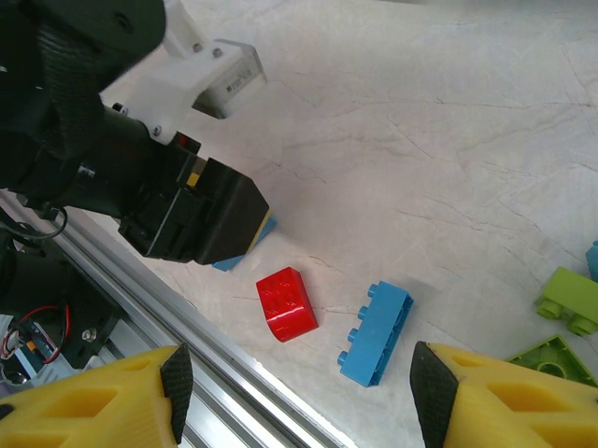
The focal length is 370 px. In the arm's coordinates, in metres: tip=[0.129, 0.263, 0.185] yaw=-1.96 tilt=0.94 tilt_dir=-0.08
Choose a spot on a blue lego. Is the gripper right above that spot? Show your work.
Blue lego: pixel (376, 333)
Spot straight below the gripper: (402, 377)
Error right in the picture ≈ -0.009 m
Error up in the picture ≈ 0.024 m
Picture right, in the arm's axes = (cos(yaw), sin(yaw)) = (cos(-1.96), sin(-1.96)) = (-0.379, -0.925)
Picture up, in the arm's axes = (-sin(yaw), cos(yaw)) = (0.925, -0.379)
Move = error right × picture right + error up × picture up = -0.009 × (-0.379, -0.925) + 0.024 × (0.925, -0.379) = (0.026, -0.001) m
Target = tip + move = (0.129, 0.263) + (0.026, -0.001) = (0.155, 0.262) m
Distance to move = √(0.026² + (-0.001)²) = 0.026 m
Lined up (within 0.02 m)? 0.026 ≥ 0.02, so no
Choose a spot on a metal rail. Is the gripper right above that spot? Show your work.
Metal rail: pixel (234, 373)
Spot straight below the gripper: (402, 377)
Error right in the picture ≈ -0.132 m
Error up in the picture ≈ 0.004 m
Picture right, in the arm's axes = (cos(yaw), sin(yaw)) = (cos(-1.96), sin(-1.96)) = (-0.379, -0.925)
Picture up, in the arm's axes = (-sin(yaw), cos(yaw)) = (0.925, -0.379)
Move = error right × picture right + error up × picture up = -0.132 × (-0.379, -0.925) + 0.004 × (0.925, -0.379) = (0.054, 0.121) m
Target = tip + move = (0.129, 0.263) + (0.054, 0.121) = (0.183, 0.384) m
Distance to move = √(0.054² + 0.121²) = 0.133 m
Lined up (within 0.02 m)? 0.133 ≥ 0.02, so no
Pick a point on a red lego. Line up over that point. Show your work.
Red lego: pixel (288, 303)
Spot straight below the gripper: (402, 377)
Error right in the picture ≈ -0.074 m
Error up in the picture ≈ 0.052 m
Picture right, in the arm's axes = (cos(yaw), sin(yaw)) = (cos(-1.96), sin(-1.96)) = (-0.379, -0.925)
Picture up, in the arm's axes = (-sin(yaw), cos(yaw)) = (0.925, -0.379)
Move = error right × picture right + error up × picture up = -0.074 × (-0.379, -0.925) + 0.052 × (0.925, -0.379) = (0.076, 0.049) m
Target = tip + move = (0.129, 0.263) + (0.076, 0.049) = (0.205, 0.312) m
Distance to move = √(0.076² + 0.049²) = 0.090 m
Lined up before the move (within 0.02 m)? 0.090 ≥ 0.02, so no
